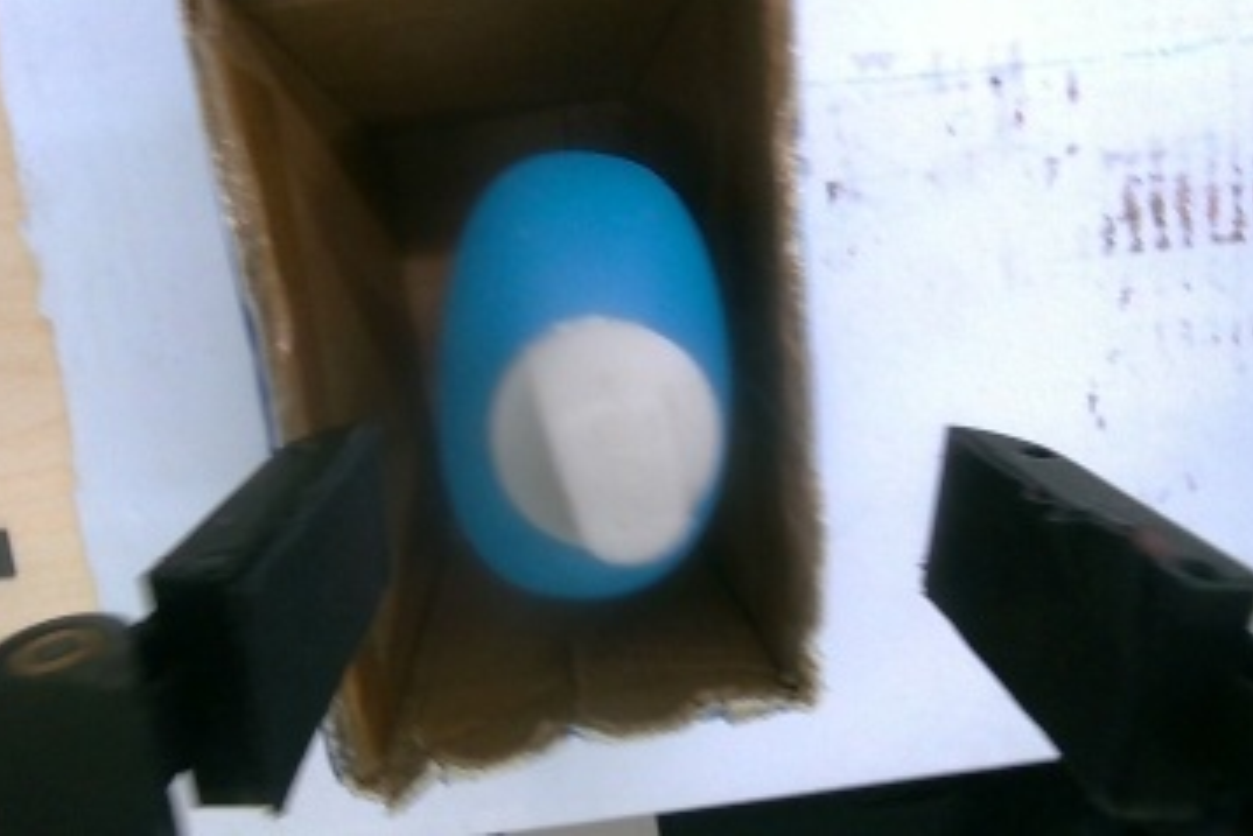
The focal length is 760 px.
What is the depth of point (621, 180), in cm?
13.9
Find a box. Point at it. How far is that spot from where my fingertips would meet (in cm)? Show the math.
Where the fingertips would meet: at (646, 467), depth ≈ 11.4 cm
Box: at (376, 96), depth ≈ 21.6 cm
Ahead = object depth - fingertip depth = 21.6 - 11.4 = 10.2 cm
Right of the fingertips ≈ -6.8 cm
Down from the fingertips ≈ -9.9 cm
Straight-line distance = √(ahead² + right² + down²) = √(10.2² + (-6.8)² + (-9.9)²) = 15.8 cm
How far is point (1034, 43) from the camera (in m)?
0.295
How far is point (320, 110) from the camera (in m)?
0.191
